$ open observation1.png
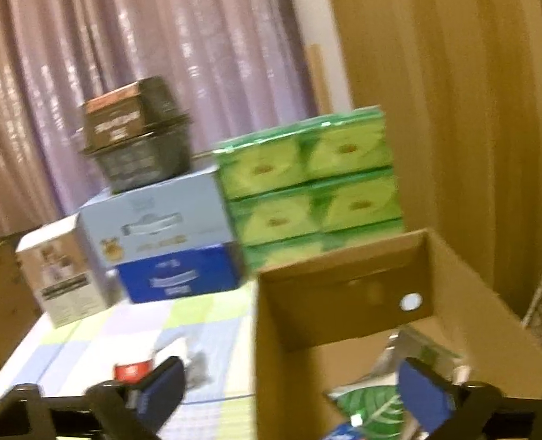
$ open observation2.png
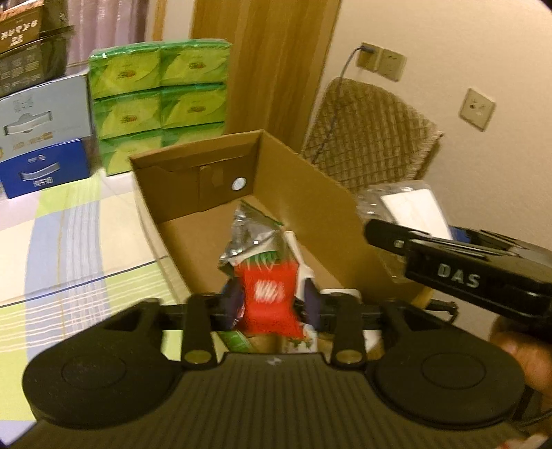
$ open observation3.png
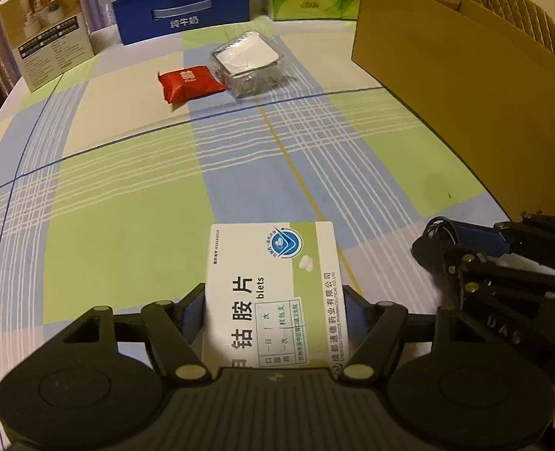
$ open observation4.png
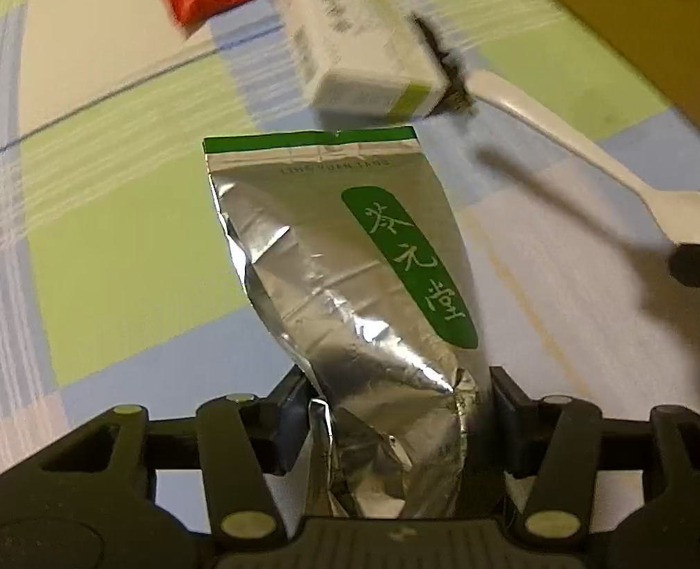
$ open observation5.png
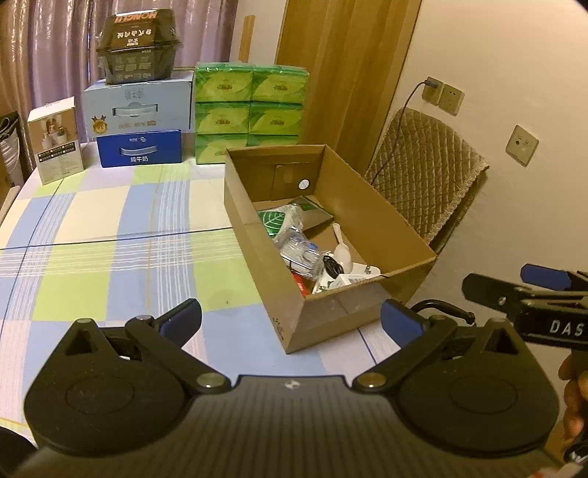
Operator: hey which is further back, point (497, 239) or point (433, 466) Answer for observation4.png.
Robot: point (497, 239)
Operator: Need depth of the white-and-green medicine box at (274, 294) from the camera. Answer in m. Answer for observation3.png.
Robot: 0.136 m
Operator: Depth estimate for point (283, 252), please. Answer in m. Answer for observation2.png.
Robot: 0.297 m
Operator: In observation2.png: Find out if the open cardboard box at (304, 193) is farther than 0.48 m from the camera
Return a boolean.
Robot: false
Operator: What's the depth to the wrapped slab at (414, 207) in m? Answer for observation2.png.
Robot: 0.178 m
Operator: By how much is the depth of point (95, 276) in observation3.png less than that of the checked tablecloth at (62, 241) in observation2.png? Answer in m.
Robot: 0.139 m
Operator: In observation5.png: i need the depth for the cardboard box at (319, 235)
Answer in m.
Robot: 0.531 m
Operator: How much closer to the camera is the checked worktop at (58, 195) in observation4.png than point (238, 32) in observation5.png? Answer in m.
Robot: 0.767 m
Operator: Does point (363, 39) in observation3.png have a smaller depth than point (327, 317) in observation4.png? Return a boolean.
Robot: false
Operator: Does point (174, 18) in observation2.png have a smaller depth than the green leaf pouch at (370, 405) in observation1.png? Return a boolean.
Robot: false
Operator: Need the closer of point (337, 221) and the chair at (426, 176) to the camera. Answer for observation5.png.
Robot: point (337, 221)
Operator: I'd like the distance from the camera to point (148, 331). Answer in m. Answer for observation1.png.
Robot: 0.634 m
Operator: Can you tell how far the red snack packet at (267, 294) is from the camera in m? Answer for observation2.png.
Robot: 0.141 m
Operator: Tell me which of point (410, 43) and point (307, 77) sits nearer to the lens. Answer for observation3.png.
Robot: point (410, 43)
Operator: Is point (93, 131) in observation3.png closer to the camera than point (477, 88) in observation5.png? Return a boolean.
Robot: true
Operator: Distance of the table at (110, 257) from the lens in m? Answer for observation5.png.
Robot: 0.397 m
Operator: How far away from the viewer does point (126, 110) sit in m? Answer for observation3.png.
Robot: 0.263 m
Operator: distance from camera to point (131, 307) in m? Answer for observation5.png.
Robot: 0.342 m
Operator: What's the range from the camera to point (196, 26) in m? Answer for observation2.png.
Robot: 0.498 m
